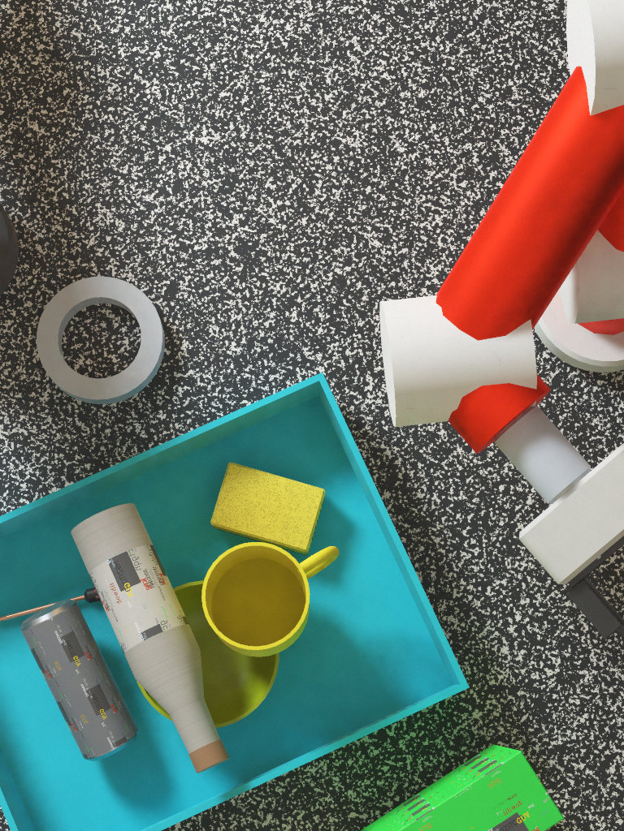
The can at (x=80, y=680) sits 1.43 m from the camera.
Seen from the camera, of the sponge at (x=268, y=508) and pixel (x=526, y=178) the further one is the sponge at (x=268, y=508).
Relative to the camera, the mug at (x=260, y=596) sits at a depth of 1.46 m.
Comparing pixel (x=511, y=271) with pixel (x=335, y=778), the nearer to the camera is pixel (x=511, y=271).
From the sponge at (x=268, y=508) to the can at (x=80, y=680) it is 0.22 m.
The distance from the camera to pixel (x=86, y=183) is 1.58 m.
